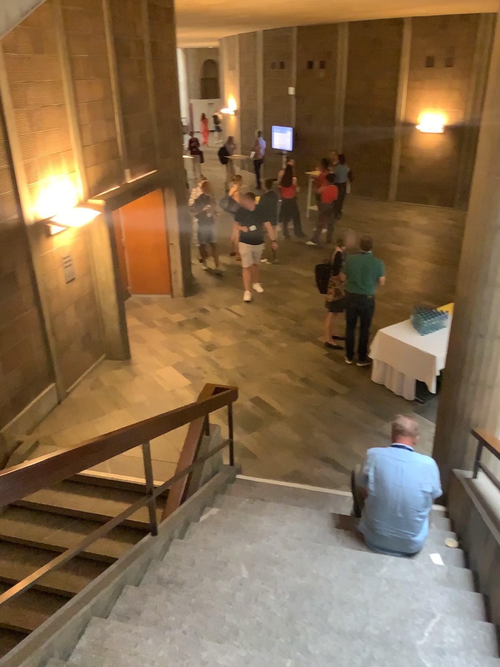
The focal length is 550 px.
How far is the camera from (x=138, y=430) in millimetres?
2912

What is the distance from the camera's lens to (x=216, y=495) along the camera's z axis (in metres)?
4.52

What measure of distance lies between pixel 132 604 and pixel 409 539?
190 cm

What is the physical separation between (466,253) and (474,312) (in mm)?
470

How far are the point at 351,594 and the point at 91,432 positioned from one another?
5.71ft

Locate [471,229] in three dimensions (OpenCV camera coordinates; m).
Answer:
(1.69, -0.74, 4.21)

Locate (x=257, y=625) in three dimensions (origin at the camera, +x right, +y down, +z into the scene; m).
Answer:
(0.04, 1.48, 2.73)

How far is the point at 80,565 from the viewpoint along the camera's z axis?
9.20 ft

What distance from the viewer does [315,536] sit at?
153 inches

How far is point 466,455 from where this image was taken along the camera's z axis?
4445 millimetres

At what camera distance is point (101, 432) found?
8.41ft

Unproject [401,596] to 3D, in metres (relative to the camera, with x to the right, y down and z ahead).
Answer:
(0.86, 1.52, 3.11)

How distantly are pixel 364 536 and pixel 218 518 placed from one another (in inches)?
41.0

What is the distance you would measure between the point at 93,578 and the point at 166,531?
0.87m

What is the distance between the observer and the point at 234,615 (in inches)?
110

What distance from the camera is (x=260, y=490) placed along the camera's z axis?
15.6 feet

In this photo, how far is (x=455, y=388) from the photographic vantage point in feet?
15.1
